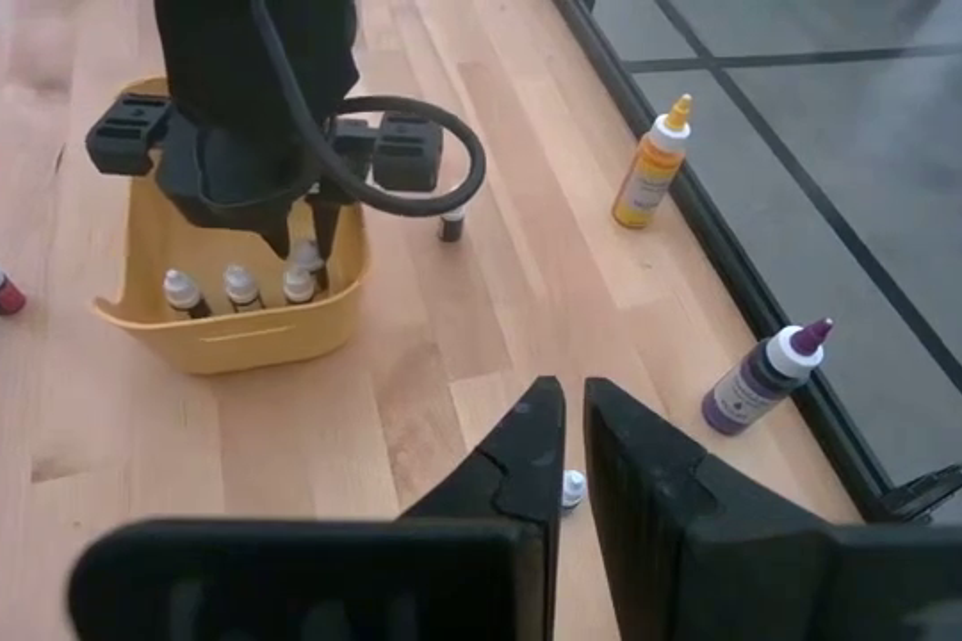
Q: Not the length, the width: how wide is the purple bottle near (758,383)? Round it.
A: roughly 3 cm
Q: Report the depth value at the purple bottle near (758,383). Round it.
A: It's roughly 35 cm from the lens.
